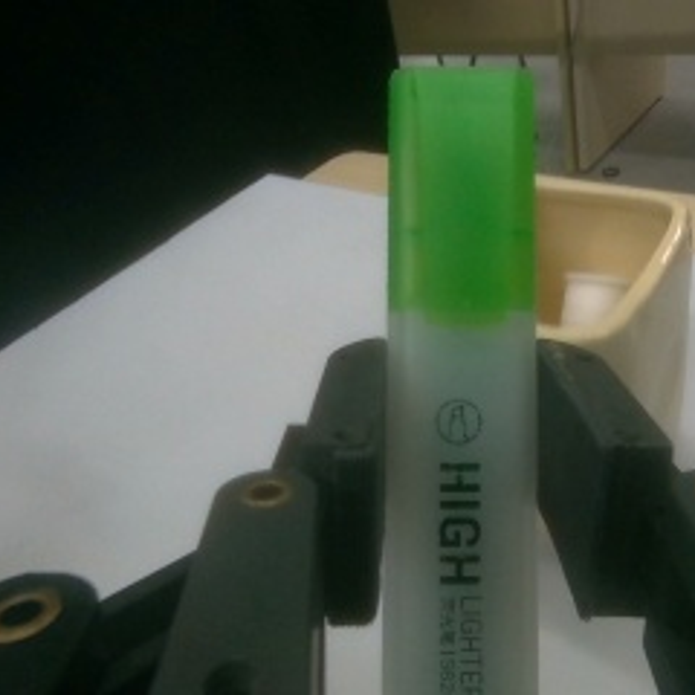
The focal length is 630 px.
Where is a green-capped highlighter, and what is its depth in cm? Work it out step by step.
Pixel: (461, 369)
Endpoints: (389, 382), (534, 382)
Apparent span = 534 − 389 = 145 px
Actual span ≈ 1.9 cm
Depth = focal length × actual span ÷ apparent span = 630 × 1.9 ÷ 145 = 8.3 cm
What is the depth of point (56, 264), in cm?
113.2
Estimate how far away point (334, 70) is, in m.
1.371
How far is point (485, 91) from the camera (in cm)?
8.0
